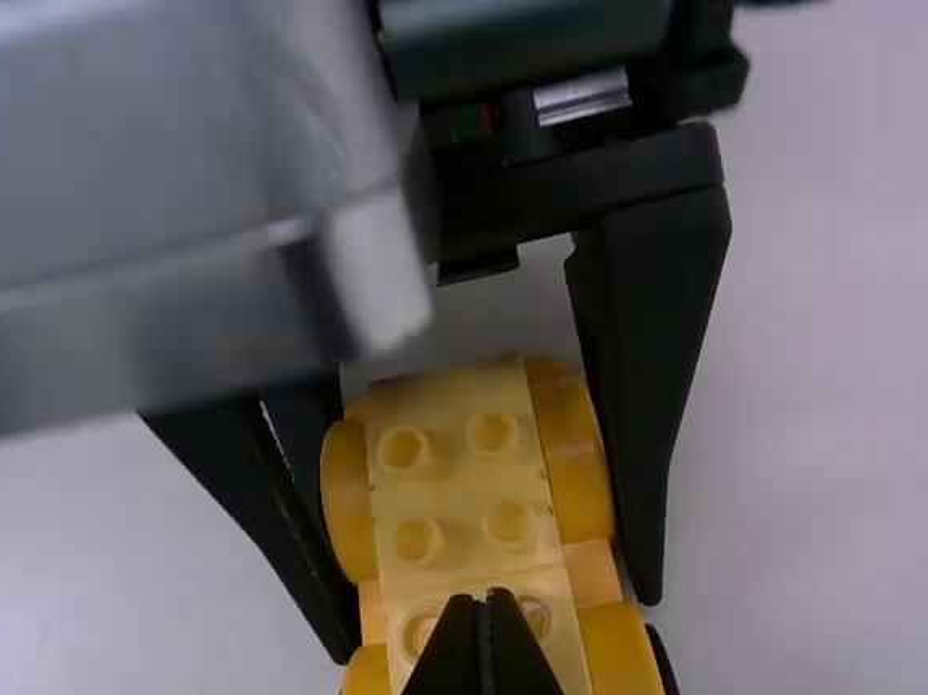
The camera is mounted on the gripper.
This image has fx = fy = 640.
Question: Report the longest visible dimension of the curved yellow block near (343, 453). Reply in plain English.
Answer: around 1.2 in

Question: So how far away from us is the curved yellow block near (343, 453) in this picture? Reply in plain English.
Answer: I'd estimate 4.6 in.

